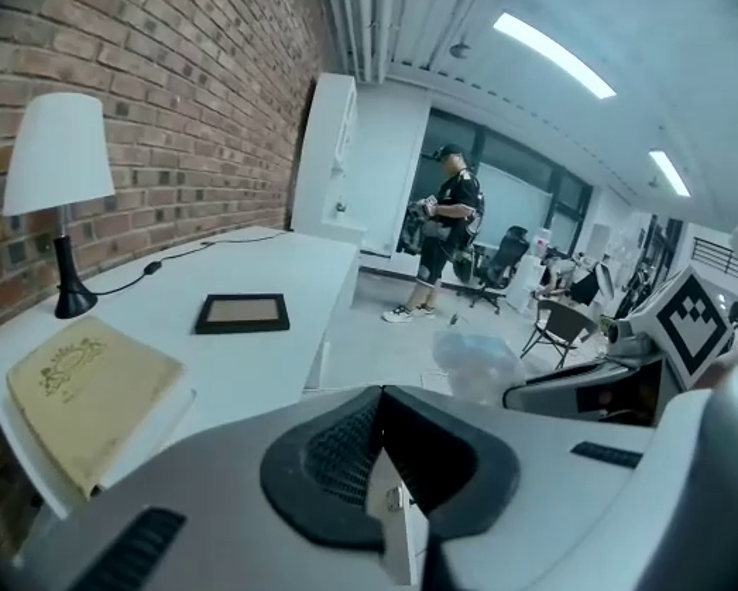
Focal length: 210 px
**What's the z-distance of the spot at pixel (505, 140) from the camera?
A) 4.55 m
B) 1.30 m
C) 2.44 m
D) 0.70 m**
C

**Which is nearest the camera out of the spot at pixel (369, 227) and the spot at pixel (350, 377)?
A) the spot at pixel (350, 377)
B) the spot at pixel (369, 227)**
A

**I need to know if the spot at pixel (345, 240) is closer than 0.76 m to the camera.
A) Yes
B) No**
B

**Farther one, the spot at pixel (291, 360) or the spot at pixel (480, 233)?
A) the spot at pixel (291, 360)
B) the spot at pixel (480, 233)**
B

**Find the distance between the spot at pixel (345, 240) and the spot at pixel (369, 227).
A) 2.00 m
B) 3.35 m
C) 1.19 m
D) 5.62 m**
C

